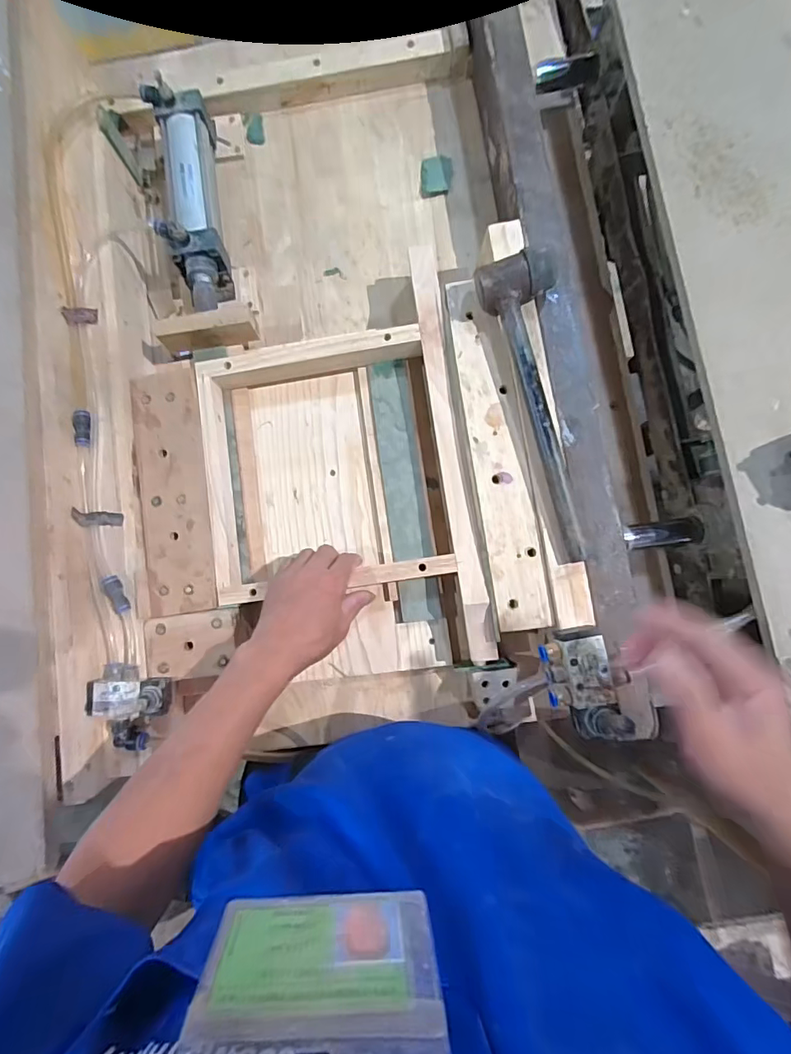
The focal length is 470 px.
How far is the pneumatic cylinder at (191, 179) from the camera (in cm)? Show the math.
Opposite edges: (172, 89), (197, 311)
True size ~ 28.2 cm
Size in pixels = sqrt((197 - 172)**2 + (311 - 89)**2) = 223 px
Depth = focal length * true size / size in pixels = 470 * 28.2 / 223 = 59.4 cm
